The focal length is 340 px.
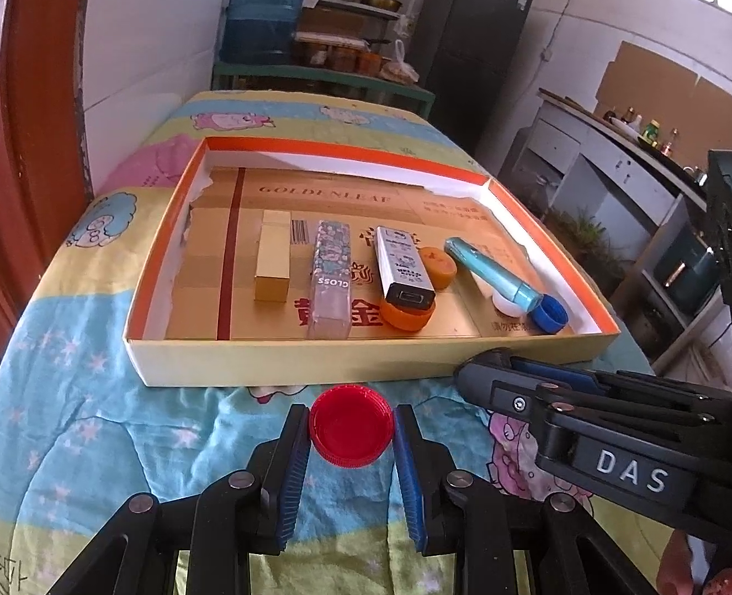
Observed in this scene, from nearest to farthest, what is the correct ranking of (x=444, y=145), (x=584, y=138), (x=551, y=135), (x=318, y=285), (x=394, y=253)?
1. (x=318, y=285)
2. (x=394, y=253)
3. (x=444, y=145)
4. (x=584, y=138)
5. (x=551, y=135)

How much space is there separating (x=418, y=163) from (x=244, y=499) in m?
0.325

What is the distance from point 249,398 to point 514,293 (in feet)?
0.544

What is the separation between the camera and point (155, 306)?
0.138 m

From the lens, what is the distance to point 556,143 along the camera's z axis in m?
1.267

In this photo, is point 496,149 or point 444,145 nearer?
point 444,145

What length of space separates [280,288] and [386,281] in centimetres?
5.4

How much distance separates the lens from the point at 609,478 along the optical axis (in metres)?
0.061

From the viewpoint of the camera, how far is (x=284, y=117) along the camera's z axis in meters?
0.452

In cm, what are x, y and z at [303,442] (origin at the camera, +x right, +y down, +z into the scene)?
(-1.9, 4.5, 9.9)

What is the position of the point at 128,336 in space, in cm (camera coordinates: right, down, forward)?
(-8.8, 1.3, 10.4)

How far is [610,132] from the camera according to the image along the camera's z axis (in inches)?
37.42

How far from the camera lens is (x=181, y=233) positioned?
0.189 meters

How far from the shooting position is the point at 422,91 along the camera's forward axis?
3.621 ft

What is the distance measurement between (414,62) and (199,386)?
8.035ft

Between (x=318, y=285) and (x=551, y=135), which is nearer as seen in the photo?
(x=318, y=285)

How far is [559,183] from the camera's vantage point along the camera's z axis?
1.351 metres

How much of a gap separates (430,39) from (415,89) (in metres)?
1.123

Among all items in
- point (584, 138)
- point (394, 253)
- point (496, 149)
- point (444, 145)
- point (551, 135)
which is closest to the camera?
point (394, 253)

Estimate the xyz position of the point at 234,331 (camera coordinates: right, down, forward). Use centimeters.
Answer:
(-6.4, 1.6, 15.7)

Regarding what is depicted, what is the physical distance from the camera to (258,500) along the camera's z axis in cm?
6.9

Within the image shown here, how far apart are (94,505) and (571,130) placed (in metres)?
1.689

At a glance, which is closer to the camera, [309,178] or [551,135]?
[309,178]
